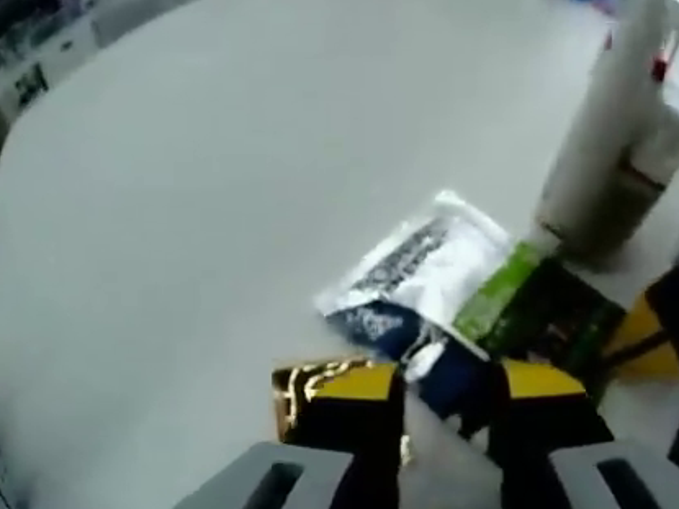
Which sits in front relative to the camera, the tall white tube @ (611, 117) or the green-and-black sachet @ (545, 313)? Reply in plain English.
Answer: Looking at the tall white tube @ (611, 117) and the green-and-black sachet @ (545, 313), the camera sits closer to the tall white tube.
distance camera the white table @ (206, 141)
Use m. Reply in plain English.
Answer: Measured from the camera, the white table @ (206, 141) is 0.300 m away.
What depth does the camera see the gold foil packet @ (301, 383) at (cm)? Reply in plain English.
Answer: The depth of the gold foil packet @ (301, 383) is 17.3 cm.
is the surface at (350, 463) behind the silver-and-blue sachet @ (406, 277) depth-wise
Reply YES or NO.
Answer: NO
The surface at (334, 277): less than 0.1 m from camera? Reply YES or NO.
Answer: NO
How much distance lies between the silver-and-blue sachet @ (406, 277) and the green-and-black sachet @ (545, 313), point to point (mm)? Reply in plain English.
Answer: As the crow flies, the silver-and-blue sachet @ (406, 277) to the green-and-black sachet @ (545, 313) is 82 mm.
